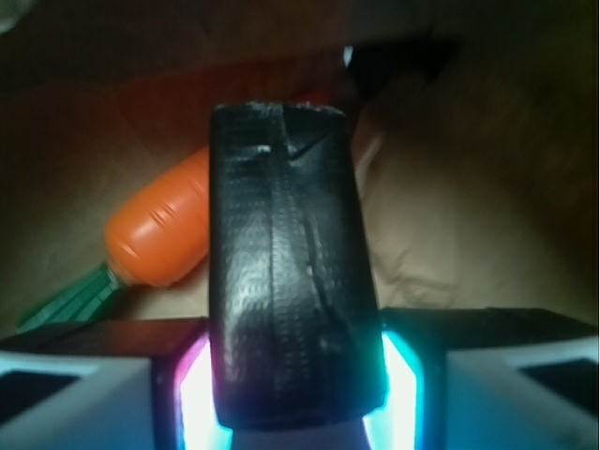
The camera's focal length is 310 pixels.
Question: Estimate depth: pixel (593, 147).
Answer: 9.4 centimetres

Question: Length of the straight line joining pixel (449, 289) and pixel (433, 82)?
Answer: 7.5 centimetres

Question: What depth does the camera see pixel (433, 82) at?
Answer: 11.0 centimetres

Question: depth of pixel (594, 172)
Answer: 9.7 centimetres

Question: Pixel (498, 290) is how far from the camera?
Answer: 10.4 centimetres

